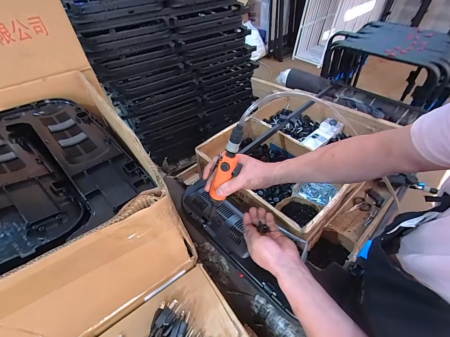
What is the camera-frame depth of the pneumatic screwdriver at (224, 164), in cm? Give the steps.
Edges: (242, 125), (214, 204)
True size across the line of sight ≈ 17.7 cm
Apparent size = √((242 - 214)² + (204 - 125)²) = 84 px
Focal length ≈ 220 px
Depth = focal length × true size / apparent size = 220 × 17.7 / 84 = 46.4 cm
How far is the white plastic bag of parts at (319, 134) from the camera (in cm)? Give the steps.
Edges: (305, 146), (338, 121)
True size across the line of sight ≈ 20.2 cm
Apparent size = √((338 - 305)² + (146 - 121)²) = 41 px
Depth = focal length × true size / apparent size = 220 × 20.2 / 41 = 108.4 cm
